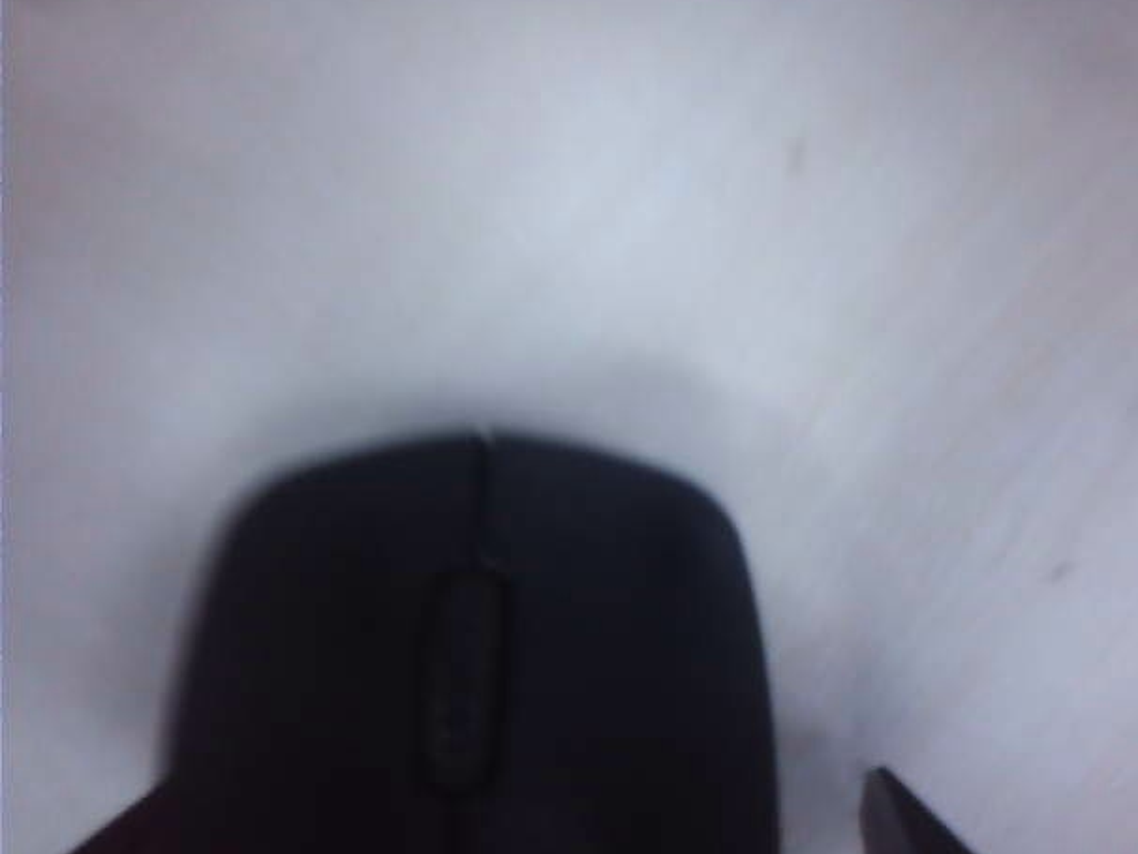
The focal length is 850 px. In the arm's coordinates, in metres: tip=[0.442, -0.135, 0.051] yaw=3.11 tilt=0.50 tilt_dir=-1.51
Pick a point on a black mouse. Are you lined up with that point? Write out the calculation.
Black mouse: pixel (489, 663)
Spot straight below the gripper: (533, 780)
Offset right in the picture ≈ -0.004 m
Offset up in the picture ≈ 0.014 m
Picture right, in the arm's axes = (cos(yaw), sin(yaw)) = (cos(3.11), sin(3.11)) = (-1.000, 0.032)
Picture up, in the arm's axes = (-sin(yaw), cos(yaw)) = (-0.032, -1.000)
Move = offset right × picture right + offset up × picture up = -0.004 × (-1.000, 0.032) + 0.014 × (-0.032, -1.000) = (0.004, -0.014) m
New position = tip + move = (0.442, -0.135) + (0.004, -0.014) = (0.446, -0.149) m
Length of the move = √(0.004² + (-0.014)²) = 0.015 m
Lined up (within 0.02 m)? 0.015 < 0.02, so yes
